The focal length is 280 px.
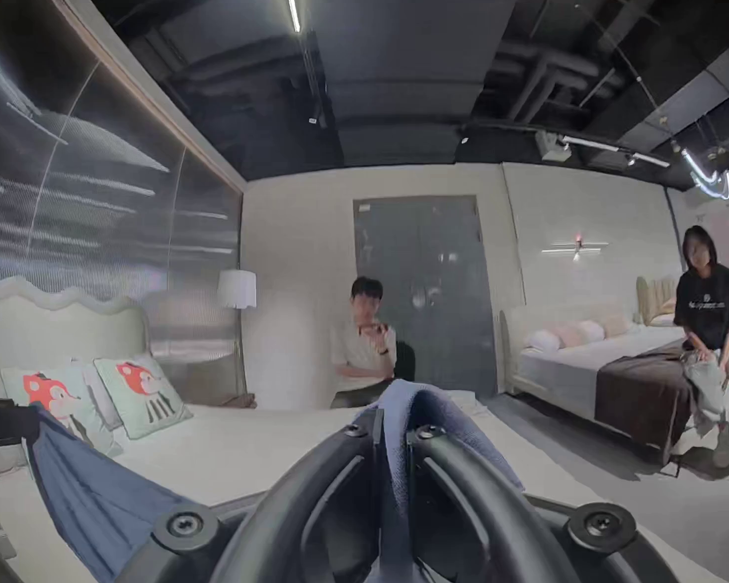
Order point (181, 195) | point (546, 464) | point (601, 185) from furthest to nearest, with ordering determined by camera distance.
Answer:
point (601, 185) → point (181, 195) → point (546, 464)

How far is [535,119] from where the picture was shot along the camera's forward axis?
3.024 m

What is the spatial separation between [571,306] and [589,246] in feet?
3.247

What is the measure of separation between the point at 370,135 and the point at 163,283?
7.680ft

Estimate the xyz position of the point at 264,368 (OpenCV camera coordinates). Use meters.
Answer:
(-1.115, 0.840, 2.945)

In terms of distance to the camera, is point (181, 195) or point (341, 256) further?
point (341, 256)

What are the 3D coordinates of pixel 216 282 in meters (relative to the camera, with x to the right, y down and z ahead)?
(-1.498, -0.088, 2.635)

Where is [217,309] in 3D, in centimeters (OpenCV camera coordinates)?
(-146.7, 17.6, 259.8)

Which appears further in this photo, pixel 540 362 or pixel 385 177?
pixel 385 177

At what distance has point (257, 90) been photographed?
272.6cm

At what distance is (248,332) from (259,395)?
27.76 inches

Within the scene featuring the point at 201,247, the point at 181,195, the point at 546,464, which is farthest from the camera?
the point at 201,247

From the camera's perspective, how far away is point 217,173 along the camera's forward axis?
2.645m

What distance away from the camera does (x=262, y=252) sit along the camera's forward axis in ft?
10.280

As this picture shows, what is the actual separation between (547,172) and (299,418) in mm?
3954

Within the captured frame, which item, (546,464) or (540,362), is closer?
(546,464)

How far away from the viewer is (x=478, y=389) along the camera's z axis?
283.0cm

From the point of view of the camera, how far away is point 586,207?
293.9 centimetres

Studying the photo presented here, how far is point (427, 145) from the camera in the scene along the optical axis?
9.263ft

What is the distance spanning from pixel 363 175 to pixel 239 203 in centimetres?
155.2

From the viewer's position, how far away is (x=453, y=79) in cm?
179.1

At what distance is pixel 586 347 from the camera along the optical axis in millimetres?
1990

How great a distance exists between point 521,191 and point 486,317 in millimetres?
1677
